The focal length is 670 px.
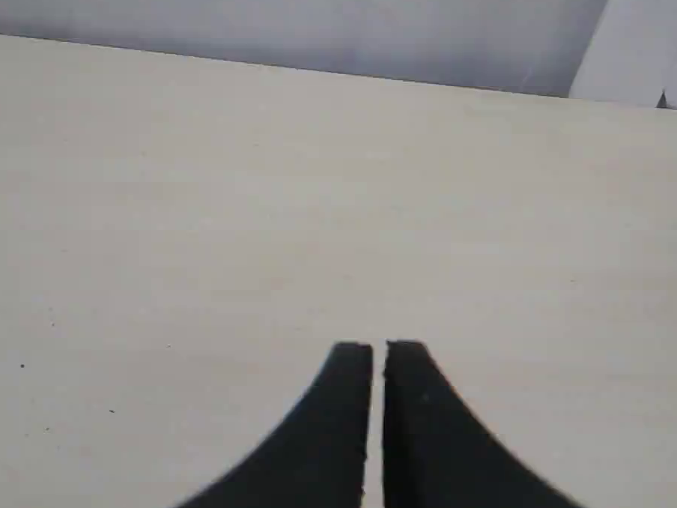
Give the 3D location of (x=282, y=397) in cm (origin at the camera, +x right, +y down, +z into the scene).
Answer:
(-2.8, 7.2, 34.0)

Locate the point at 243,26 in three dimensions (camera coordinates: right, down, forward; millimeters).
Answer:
(-98, -237, 701)

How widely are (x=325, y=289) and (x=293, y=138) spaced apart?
20.4 centimetres

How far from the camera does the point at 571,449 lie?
1.094 feet

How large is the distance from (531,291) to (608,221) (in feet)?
0.439

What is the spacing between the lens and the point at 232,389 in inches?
13.37

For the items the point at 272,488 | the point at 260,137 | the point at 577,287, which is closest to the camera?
the point at 272,488

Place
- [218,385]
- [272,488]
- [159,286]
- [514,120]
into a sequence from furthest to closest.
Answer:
1. [514,120]
2. [159,286]
3. [218,385]
4. [272,488]

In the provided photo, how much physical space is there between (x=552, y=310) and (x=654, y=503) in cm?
13.8

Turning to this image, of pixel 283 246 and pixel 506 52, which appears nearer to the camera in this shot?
pixel 283 246

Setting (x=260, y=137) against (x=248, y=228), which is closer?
(x=248, y=228)

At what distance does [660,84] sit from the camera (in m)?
0.741

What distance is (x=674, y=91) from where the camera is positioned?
0.747 m

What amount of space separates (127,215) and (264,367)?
163 mm

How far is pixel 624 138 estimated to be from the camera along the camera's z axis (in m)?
0.664

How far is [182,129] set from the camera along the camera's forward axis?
1.832 ft

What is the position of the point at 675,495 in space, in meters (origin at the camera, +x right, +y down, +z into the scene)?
(0.161, 0.116, 0.317)

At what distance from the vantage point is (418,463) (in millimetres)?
77

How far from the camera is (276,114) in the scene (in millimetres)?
608

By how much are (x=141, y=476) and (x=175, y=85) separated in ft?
1.400

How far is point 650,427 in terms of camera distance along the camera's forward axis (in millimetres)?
351

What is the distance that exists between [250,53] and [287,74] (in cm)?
6.1
